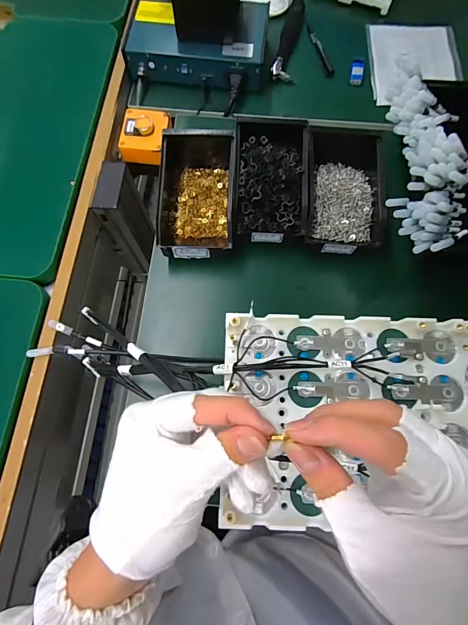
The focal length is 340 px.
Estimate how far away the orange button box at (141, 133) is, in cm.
54.1
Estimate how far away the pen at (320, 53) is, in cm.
64.0
